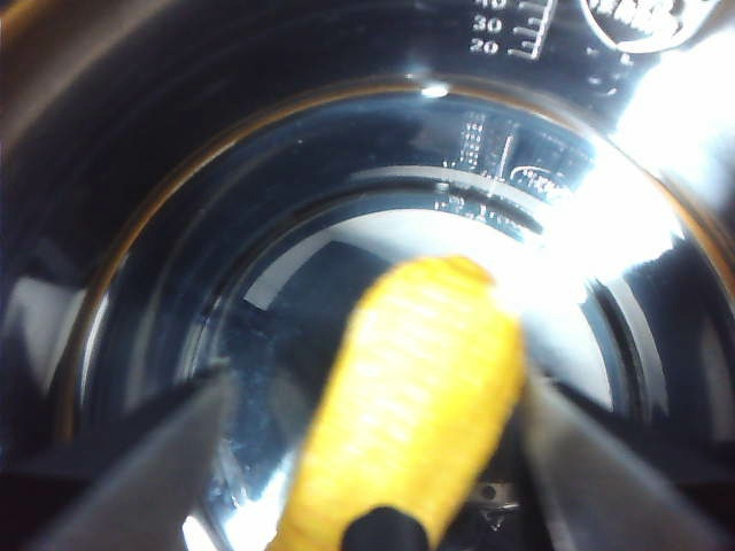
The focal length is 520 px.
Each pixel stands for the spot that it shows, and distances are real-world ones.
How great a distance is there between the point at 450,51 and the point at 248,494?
0.131 meters

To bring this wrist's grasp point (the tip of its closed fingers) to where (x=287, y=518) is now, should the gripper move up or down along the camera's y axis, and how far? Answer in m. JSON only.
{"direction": "down", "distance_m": 0.020}

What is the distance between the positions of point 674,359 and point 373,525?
95 mm

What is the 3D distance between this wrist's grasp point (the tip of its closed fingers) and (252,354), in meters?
0.049

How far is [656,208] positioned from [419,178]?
0.221 ft

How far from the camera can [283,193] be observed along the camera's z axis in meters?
0.166

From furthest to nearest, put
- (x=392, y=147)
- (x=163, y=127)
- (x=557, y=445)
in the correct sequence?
(x=392, y=147) > (x=163, y=127) > (x=557, y=445)

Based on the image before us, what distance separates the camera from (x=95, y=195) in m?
0.136

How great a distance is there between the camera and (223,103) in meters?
0.141

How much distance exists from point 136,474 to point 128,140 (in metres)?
0.084

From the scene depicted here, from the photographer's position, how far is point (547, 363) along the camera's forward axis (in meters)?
0.153

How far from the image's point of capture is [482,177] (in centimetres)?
16.0

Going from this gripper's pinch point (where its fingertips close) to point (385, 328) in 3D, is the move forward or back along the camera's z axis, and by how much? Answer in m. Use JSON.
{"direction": "back", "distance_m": 0.030}

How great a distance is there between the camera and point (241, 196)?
6.37 inches

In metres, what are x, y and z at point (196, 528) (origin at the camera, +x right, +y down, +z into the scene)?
(-0.047, 0.067, 0.136)

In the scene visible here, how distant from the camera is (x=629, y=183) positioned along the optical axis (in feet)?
0.449

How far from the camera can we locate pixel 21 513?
0.066m

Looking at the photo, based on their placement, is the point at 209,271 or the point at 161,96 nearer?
the point at 161,96

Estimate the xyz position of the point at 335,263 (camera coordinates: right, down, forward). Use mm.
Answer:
(-14, -3, 171)

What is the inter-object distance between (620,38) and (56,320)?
0.154 meters

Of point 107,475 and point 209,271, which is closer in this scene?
point 107,475

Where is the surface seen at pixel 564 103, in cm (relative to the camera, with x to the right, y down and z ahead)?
(4.9, -4.4, 13.5)

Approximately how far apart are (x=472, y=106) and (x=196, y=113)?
0.076 m

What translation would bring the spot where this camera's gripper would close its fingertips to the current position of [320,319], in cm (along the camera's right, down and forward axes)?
(-1.8, -1.1, 3.4)

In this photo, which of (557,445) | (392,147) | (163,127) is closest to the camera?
(557,445)

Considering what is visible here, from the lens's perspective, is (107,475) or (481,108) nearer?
(107,475)

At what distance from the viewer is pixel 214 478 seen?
0.147 metres
